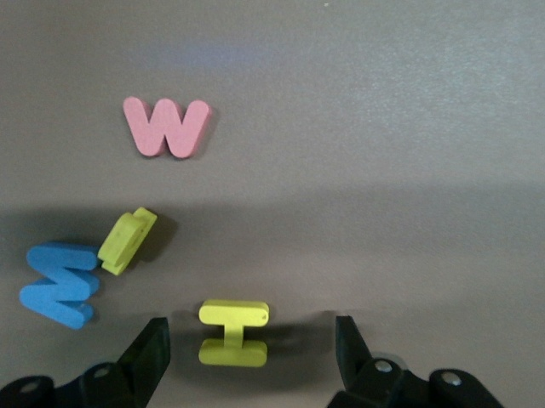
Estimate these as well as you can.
Exercise: find the lateral displacement from the fingertips to the small yellow letter. Use cm. Just the number. Positive means right.

-4.8

From the end effector's own viewpoint, up or down to point at the small yellow letter?

up

